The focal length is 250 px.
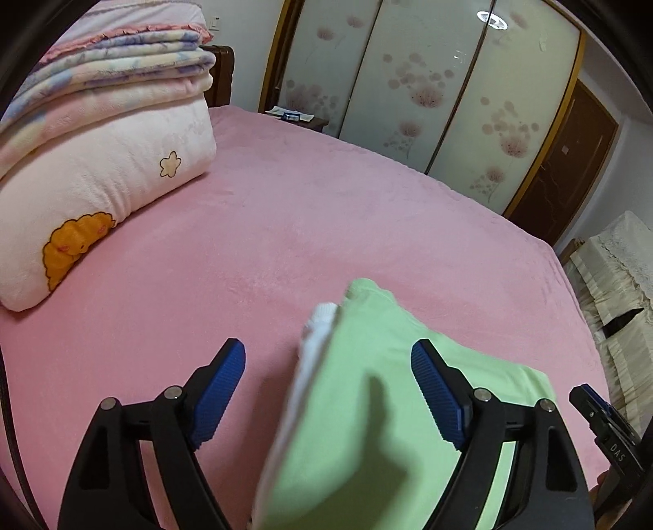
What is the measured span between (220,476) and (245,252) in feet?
1.169

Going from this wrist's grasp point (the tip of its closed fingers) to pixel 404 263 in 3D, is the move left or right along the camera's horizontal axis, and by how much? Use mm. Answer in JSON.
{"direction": "right", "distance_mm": 165}

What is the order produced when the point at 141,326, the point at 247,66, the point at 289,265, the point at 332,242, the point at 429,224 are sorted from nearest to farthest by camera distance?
the point at 141,326 < the point at 289,265 < the point at 332,242 < the point at 429,224 < the point at 247,66

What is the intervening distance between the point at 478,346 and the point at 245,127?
3.910ft

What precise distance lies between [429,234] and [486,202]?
1.265 metres

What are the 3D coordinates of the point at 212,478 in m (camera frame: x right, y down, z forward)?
(-0.123, 0.218, 0.183)

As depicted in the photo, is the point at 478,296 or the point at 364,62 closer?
the point at 478,296

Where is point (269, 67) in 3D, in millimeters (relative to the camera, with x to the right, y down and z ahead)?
(-400, -1457, 1272)

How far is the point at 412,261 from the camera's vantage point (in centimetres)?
53.0

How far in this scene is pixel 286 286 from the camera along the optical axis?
40.2cm

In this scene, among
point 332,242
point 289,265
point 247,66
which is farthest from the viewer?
point 247,66

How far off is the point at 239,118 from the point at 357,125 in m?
0.866

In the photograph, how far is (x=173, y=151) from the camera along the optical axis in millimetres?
393

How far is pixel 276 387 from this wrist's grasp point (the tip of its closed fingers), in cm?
19.2

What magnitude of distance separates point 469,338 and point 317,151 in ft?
2.758

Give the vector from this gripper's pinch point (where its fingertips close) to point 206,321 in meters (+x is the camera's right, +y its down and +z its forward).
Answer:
(-0.165, 0.028, 0.184)

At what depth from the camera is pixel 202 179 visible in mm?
575

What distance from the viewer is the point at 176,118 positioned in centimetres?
34.6

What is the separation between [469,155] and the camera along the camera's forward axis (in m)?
1.339

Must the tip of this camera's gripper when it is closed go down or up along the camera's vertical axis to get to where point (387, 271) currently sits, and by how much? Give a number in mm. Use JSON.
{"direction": "up", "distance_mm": 44}

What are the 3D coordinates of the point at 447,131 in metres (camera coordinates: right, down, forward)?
(0.791, -0.952, 1.307)

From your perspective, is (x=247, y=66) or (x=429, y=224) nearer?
(x=429, y=224)

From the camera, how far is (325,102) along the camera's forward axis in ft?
4.926

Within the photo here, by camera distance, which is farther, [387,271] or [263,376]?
[387,271]

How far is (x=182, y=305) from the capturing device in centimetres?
32.0

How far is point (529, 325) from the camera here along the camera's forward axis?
46.4 cm

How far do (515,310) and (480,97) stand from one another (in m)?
1.437
